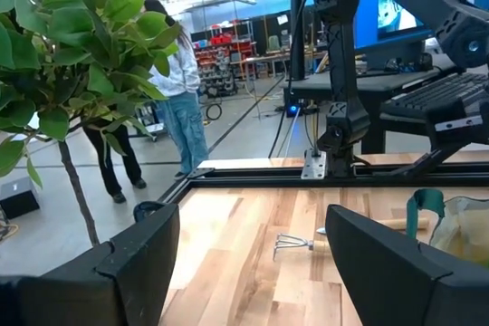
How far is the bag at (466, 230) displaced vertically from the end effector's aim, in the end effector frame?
Nudge it 103 mm down.
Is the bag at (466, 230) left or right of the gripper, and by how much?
Maybe 226 mm right.
